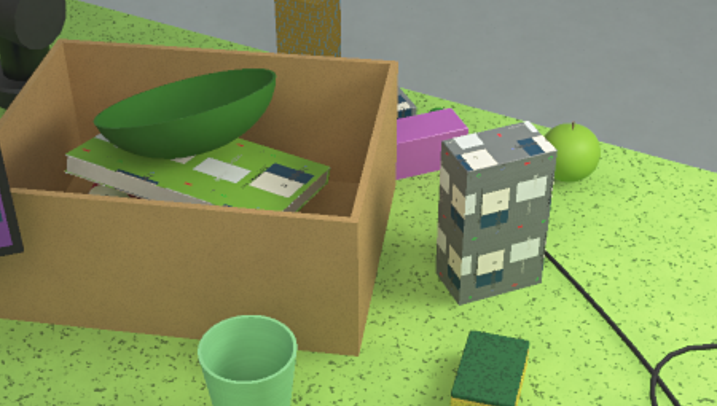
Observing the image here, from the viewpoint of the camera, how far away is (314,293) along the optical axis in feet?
3.712

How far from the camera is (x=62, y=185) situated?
54.66 inches

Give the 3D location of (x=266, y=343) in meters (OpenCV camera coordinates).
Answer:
(-0.085, 0.129, 1.072)

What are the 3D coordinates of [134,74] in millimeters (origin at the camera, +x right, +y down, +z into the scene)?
(-263, -151, 1363)

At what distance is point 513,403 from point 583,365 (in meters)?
0.121

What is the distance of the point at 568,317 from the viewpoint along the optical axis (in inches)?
47.99

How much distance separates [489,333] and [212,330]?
0.921ft

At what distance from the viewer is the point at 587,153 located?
4.500 feet

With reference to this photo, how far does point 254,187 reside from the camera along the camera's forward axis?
1212mm

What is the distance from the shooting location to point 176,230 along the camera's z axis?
111.0cm

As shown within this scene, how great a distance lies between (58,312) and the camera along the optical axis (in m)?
1.202

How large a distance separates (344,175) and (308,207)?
0.221 feet

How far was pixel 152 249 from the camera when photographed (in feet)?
3.704
